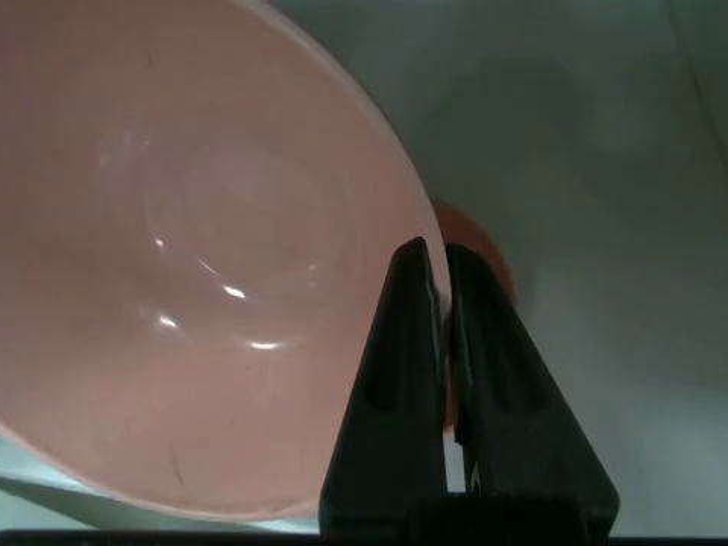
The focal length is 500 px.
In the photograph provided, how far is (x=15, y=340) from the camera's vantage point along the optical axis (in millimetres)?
161

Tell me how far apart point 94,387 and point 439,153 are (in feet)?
0.899

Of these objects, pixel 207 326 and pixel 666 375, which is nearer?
pixel 207 326

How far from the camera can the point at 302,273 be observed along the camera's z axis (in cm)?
16.7

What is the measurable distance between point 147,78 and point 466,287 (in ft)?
0.354

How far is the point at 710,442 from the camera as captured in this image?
222 millimetres

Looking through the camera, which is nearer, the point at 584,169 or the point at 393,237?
the point at 393,237

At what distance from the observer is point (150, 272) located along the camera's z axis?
0.179m

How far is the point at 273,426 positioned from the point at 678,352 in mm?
219

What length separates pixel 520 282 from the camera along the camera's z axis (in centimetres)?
30.0

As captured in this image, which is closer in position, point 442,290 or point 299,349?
point 442,290

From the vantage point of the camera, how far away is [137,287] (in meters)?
0.179

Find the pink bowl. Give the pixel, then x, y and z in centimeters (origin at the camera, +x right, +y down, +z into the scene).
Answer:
[146,260], at (-7.4, -0.4, 17.7)

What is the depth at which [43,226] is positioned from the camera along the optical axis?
0.541 feet

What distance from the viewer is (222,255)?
0.175 meters

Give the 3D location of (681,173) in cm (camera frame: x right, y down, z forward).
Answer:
(22.4, -7.0, 33.3)

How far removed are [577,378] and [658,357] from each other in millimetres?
47

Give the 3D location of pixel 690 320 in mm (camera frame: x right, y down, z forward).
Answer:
(183, 27, 265)
